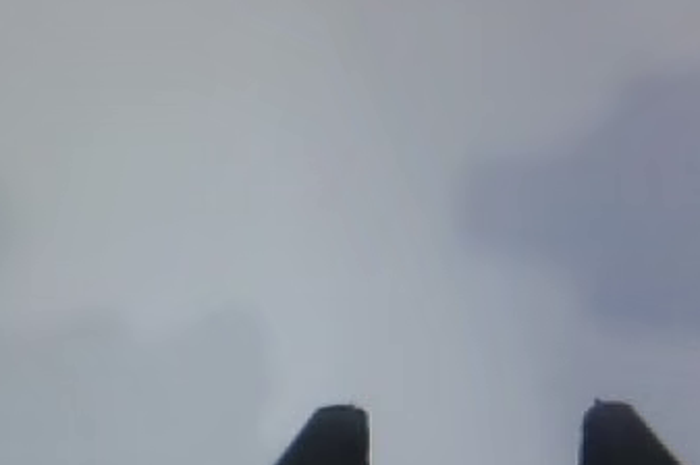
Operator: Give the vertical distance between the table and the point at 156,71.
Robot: It's 0.000 meters up.
